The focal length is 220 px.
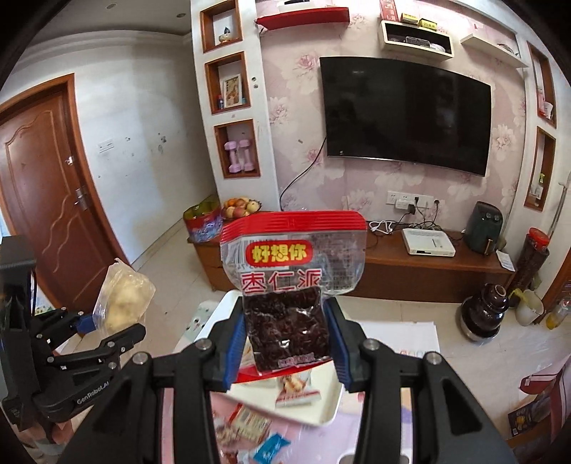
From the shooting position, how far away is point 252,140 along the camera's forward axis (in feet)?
4.21

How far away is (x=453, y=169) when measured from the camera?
980 mm

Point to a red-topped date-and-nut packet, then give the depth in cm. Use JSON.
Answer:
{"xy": [291, 282], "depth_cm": 11.0}

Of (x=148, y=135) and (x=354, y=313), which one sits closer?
(x=354, y=313)

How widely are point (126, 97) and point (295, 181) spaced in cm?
191.1

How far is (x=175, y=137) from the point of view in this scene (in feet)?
6.99

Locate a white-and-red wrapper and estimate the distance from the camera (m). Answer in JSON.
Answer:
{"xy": [296, 387], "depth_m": 0.332}

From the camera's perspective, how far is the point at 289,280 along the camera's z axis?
0.11 metres

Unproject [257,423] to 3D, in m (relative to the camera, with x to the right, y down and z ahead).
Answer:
(-0.055, 0.339, 0.314)

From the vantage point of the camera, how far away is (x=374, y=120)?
998 millimetres

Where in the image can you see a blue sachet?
[271, 446]

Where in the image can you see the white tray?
(332, 403)

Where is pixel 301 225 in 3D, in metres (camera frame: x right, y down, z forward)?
(0.008, -0.010, 0.112)

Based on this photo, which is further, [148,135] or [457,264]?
[148,135]

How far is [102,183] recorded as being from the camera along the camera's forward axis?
1376 mm

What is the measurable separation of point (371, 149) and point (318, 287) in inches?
49.08

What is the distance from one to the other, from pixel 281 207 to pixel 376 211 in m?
0.67

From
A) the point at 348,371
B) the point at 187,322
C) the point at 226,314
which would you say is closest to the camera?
the point at 348,371

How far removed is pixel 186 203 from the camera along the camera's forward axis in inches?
100.31

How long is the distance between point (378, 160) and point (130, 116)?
2.24 meters

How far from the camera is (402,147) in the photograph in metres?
1.03
